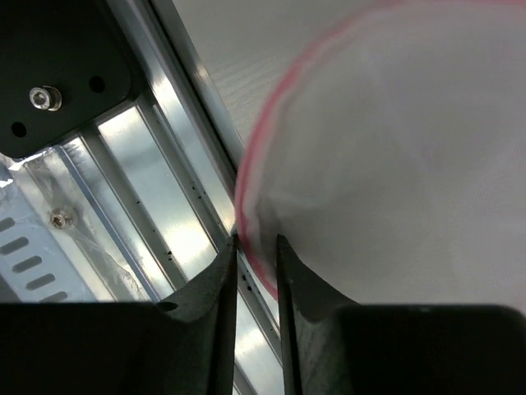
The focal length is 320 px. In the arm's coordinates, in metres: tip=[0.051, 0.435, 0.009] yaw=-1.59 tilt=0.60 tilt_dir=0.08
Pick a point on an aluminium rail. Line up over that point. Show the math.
Aluminium rail: pixel (165, 206)
Where the gripper would land: (257, 243)
Error right in the picture: about -0.041 m
Error up in the picture: about 0.018 m
Picture right, in the arm's axes = (cos(yaw), sin(yaw)) = (cos(-1.59), sin(-1.59)) = (-0.019, -1.000)
Picture up, in the arm's axes = (-sin(yaw), cos(yaw)) = (1.000, -0.019)
Move = error right * picture right + error up * picture up = -0.041 * (-0.019, -1.000) + 0.018 * (1.000, -0.019) = (0.019, 0.041) m
New position = tip + move = (0.051, 0.435) + (0.019, 0.041) = (0.070, 0.476) m
Length of the move = sqrt(0.019^2 + 0.041^2) = 0.045 m
Lined up before the move (within 0.02 m)? 0.045 >= 0.02, so no
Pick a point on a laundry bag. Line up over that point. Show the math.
Laundry bag: pixel (394, 148)
Where the gripper would land: (257, 243)
Error right in the picture: about 0.055 m
Error up in the picture: about 0.045 m
Picture right, in the arm's axes = (cos(yaw), sin(yaw)) = (cos(-1.59), sin(-1.59)) = (-0.019, -1.000)
Picture up, in the arm's axes = (-sin(yaw), cos(yaw)) = (1.000, -0.019)
Move = error right * picture right + error up * picture up = 0.055 * (-0.019, -1.000) + 0.045 * (1.000, -0.019) = (0.044, -0.056) m
New position = tip + move = (0.051, 0.435) + (0.044, -0.056) = (0.095, 0.379) m
Length of the move = sqrt(0.044^2 + (-0.056)^2) = 0.071 m
Lined up before the move (within 0.02 m)? 0.071 >= 0.02, so no
